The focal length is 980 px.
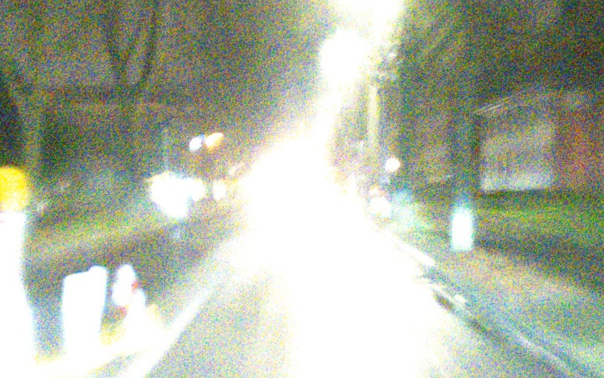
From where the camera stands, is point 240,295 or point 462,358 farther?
point 240,295

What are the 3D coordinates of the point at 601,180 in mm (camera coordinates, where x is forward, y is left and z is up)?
(50652, -15699, 417)

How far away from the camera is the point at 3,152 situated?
33890mm

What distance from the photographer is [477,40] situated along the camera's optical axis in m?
18.3

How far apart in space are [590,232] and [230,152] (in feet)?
162

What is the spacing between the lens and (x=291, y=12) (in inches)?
1655

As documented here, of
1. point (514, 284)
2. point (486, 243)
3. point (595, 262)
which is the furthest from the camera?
point (486, 243)

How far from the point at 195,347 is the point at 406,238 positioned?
14126 mm

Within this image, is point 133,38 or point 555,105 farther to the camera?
point 555,105

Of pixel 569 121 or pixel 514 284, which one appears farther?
pixel 569 121

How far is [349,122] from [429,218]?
123 feet

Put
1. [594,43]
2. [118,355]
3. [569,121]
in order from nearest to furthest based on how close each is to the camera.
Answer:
[118,355] → [594,43] → [569,121]

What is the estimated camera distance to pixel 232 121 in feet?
229

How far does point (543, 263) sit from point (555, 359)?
6716 millimetres

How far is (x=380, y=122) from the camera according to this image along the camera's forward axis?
132ft

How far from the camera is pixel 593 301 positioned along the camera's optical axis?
35.5ft

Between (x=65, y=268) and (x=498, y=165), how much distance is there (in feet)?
236

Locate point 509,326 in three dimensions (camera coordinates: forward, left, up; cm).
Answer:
(1000, -213, -135)

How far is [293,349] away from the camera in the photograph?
8421 millimetres

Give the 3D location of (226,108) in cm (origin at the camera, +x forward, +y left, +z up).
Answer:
(6970, 533, 547)

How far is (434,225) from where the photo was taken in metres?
26.2

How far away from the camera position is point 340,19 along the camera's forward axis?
43.8 m

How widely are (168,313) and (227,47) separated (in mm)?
61326
